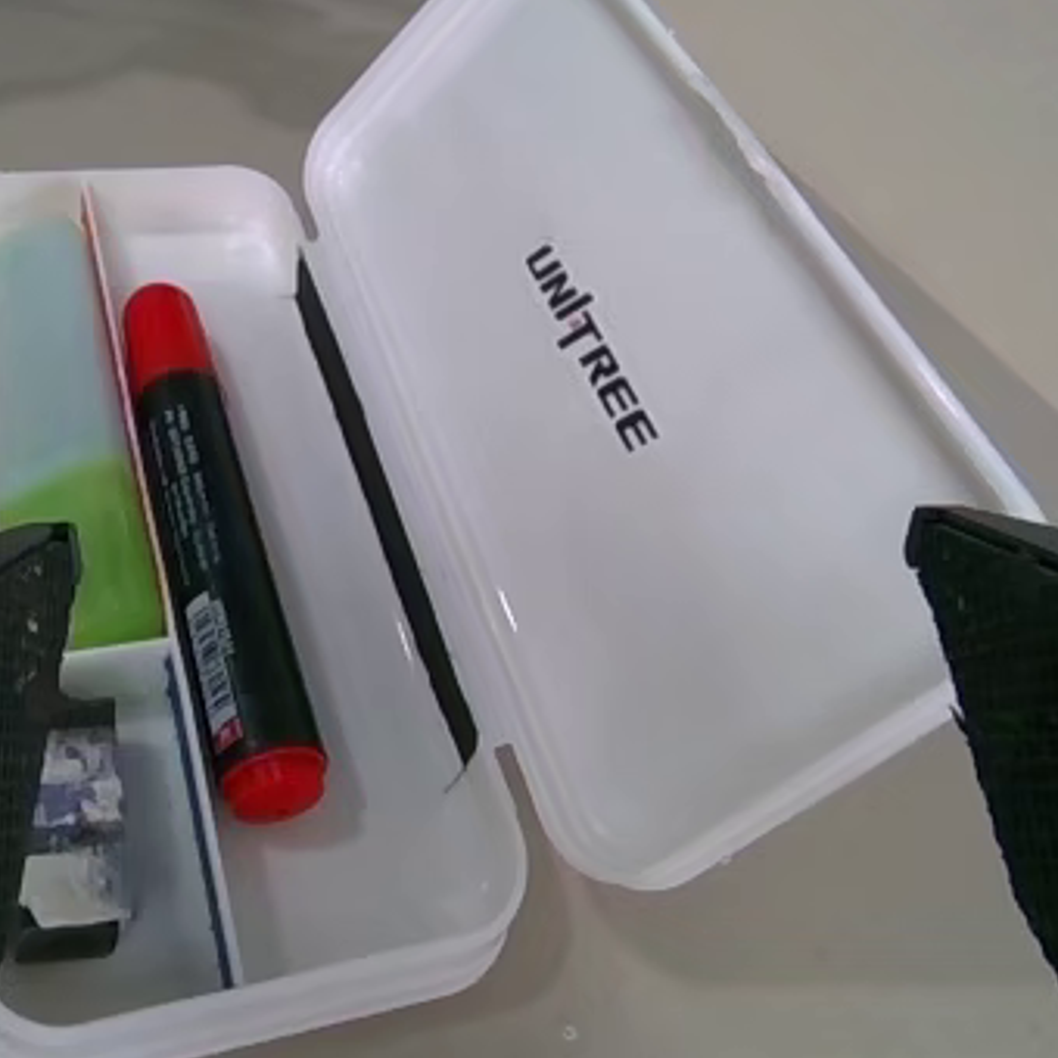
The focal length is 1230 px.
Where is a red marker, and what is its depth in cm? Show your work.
Position in the image: (219, 558)
Edges: (163, 567), (259, 541)
Size in the image = sqrt((259 - 163)**2 + (567 - 541)**2) = 99 px
Actual size ~ 1.9 cm
Distance from the camera = focal length * actual size / size in the image = 1230 * 1.9 / 99 = 23.6 cm
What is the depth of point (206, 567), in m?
0.23
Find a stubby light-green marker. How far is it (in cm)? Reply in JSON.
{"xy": [51, 446], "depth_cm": 24.7}
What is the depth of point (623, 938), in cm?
20.9
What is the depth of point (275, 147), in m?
0.34
